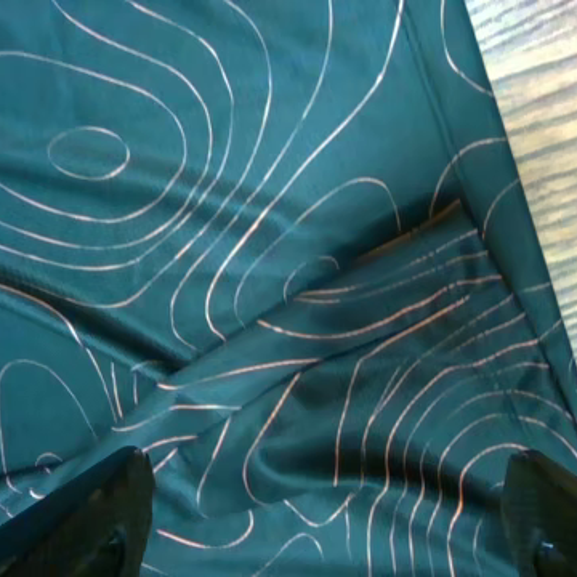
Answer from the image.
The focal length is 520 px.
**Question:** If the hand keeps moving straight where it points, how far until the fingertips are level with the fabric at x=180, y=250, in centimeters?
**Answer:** about 11.6 cm

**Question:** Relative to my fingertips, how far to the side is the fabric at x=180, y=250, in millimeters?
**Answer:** left: 57 mm

